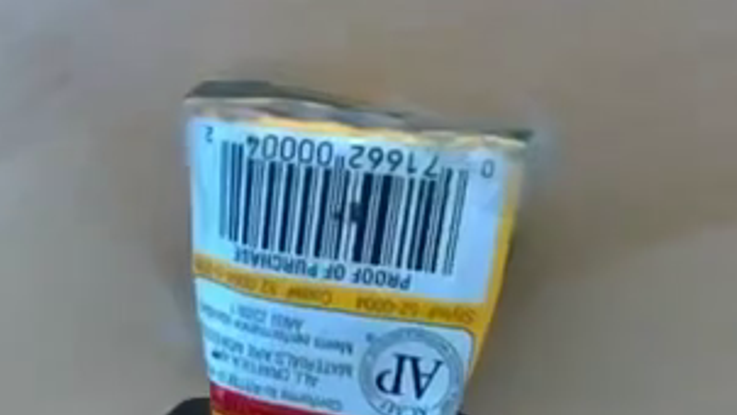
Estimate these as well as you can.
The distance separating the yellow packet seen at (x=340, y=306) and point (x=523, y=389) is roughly 4.4 centimetres.
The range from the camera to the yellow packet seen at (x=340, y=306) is 8.3 centimetres.
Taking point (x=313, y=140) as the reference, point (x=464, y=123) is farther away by 2.2 centimetres.
